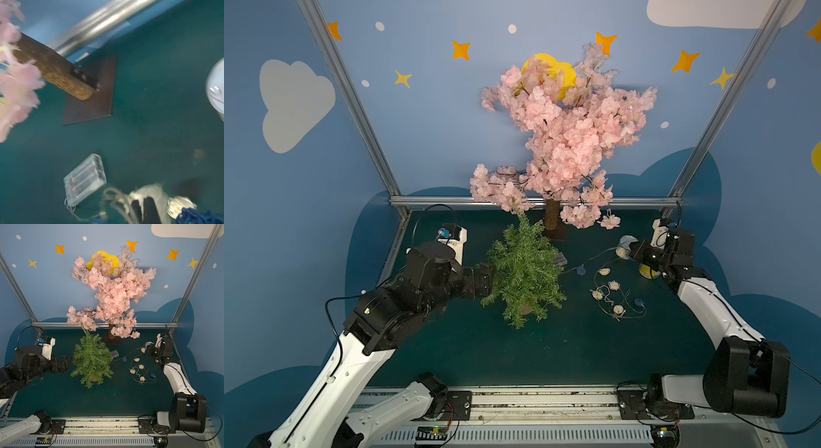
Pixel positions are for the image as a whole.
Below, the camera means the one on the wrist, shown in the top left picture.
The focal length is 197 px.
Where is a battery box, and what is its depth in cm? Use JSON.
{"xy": [84, 180], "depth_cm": 35.8}
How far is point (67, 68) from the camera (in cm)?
37.6
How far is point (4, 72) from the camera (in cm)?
18.6
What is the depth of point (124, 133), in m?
0.358
